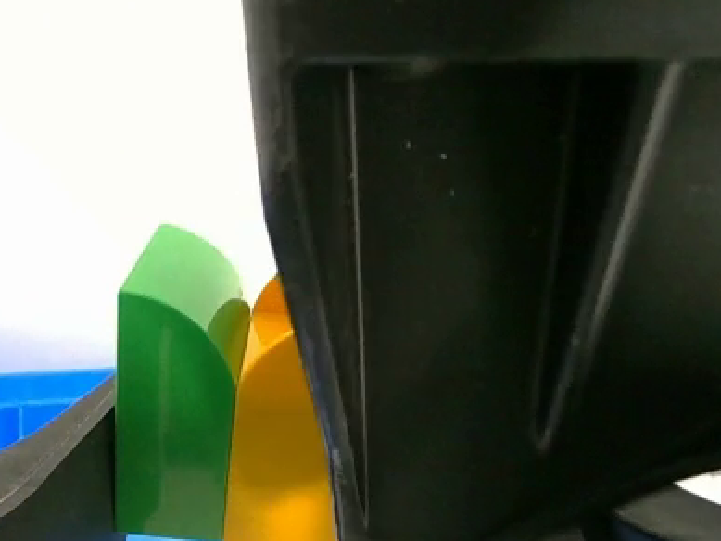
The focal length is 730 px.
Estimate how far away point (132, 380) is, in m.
0.11
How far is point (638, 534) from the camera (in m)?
0.07
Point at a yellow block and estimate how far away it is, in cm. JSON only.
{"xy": [280, 515], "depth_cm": 12.3}
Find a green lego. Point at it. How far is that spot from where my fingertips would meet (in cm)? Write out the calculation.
Where the fingertips would meet: at (298, 394), depth ≈ 14.9 cm
Green lego: at (180, 306), depth ≈ 11.1 cm
Forward = object depth − fingertip depth = 11.1 − 14.9 = -3.8 cm
Right of the fingertips ≈ -1.7 cm
Down from the fingertips ≈ -1.9 cm
Total distance = √(forward² + right² + down²) = √((-3.8)² + (-1.7)² + (-1.9)²) = 4.6 cm
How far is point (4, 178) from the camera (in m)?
0.30
